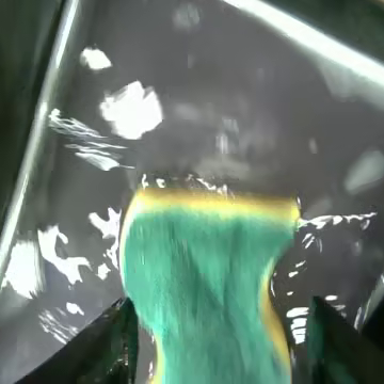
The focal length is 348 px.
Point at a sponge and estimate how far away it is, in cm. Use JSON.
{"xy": [206, 278], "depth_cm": 13.6}
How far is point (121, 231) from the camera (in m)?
0.149
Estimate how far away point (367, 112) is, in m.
0.138
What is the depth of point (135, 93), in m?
0.132
